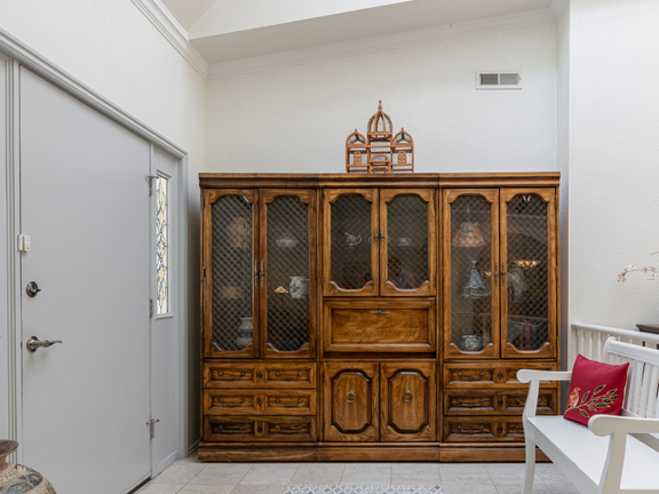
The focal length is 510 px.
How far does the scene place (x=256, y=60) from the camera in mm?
4178

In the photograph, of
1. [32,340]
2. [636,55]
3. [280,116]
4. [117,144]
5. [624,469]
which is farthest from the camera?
[280,116]

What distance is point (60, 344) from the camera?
2.35 metres

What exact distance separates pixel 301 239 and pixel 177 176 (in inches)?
38.0

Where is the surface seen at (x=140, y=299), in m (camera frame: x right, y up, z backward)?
(-1.08, -0.32, -3.07)

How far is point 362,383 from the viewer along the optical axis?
3353 mm

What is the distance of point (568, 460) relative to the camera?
196 centimetres

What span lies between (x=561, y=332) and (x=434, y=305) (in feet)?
3.01

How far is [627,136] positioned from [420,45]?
1.67 meters

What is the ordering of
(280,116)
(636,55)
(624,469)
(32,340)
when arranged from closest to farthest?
(624,469) → (32,340) → (636,55) → (280,116)

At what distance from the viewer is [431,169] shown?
3.90m

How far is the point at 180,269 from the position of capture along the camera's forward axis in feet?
11.8

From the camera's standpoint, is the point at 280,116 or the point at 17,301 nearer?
the point at 17,301

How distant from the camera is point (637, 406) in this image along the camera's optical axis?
7.47ft

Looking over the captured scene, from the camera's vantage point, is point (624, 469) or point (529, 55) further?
point (529, 55)

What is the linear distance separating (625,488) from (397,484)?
1523mm

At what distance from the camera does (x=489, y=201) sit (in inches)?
133

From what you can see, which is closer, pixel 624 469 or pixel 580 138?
pixel 624 469

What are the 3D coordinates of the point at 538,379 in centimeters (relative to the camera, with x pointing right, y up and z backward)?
(114, -72, -262)

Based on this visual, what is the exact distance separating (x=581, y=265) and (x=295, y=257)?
6.45 ft

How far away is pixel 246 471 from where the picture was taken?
320cm

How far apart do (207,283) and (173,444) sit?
1099 millimetres

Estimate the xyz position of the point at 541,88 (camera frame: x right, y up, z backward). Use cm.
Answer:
(162, 118, -386)
